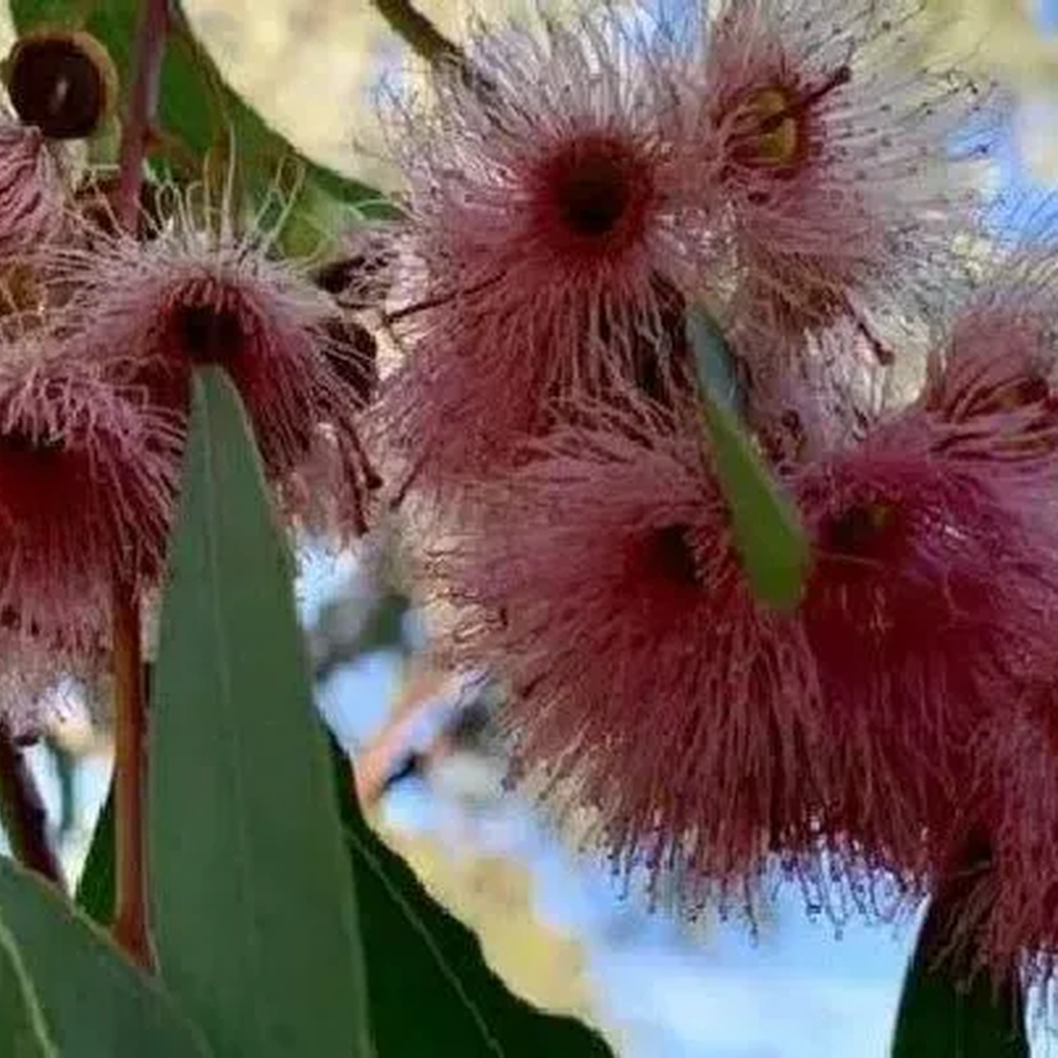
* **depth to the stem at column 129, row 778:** 295 mm
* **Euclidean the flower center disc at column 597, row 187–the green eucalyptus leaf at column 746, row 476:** 48 mm
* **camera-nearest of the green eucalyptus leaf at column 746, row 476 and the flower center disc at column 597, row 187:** the green eucalyptus leaf
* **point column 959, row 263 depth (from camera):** 323 mm
